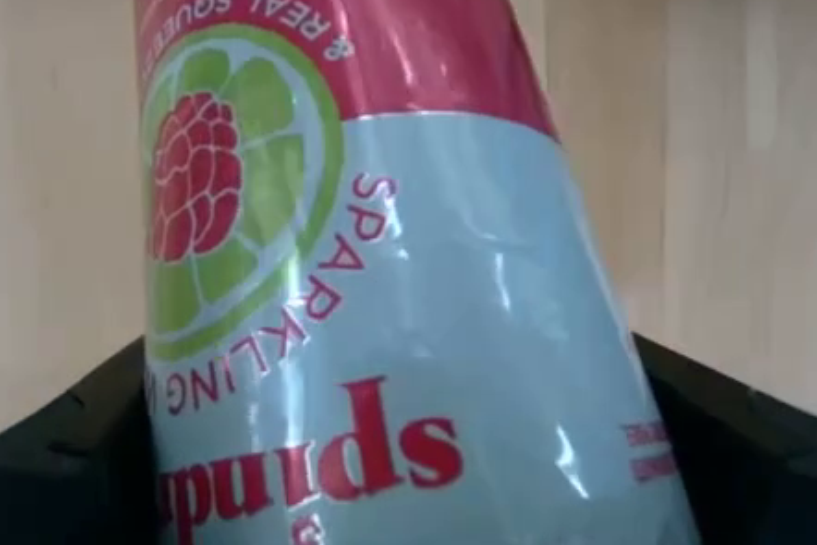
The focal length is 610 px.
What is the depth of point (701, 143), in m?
0.230
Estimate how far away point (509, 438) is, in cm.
5.8
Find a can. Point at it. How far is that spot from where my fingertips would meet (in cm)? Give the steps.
Where the fingertips would meet: at (390, 346), depth: about 10.9 cm
Can: at (409, 429), depth: about 5.8 cm
Ahead = object depth - fingertip depth = 5.8 - 10.9 = -5.1 cm
Right of the fingertips: about -0.3 cm
Down from the fingertips: about -0.1 cm
Distance = sqrt(ahead^2 + right^2 + down^2) = sqrt((-5.1)^2 + (-0.3)^2 + (-0.1)^2) = 5.1 cm
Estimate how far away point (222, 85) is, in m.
0.076
